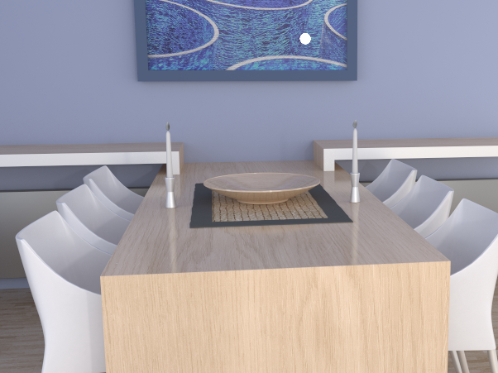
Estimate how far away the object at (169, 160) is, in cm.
295.5
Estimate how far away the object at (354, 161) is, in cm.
307.5
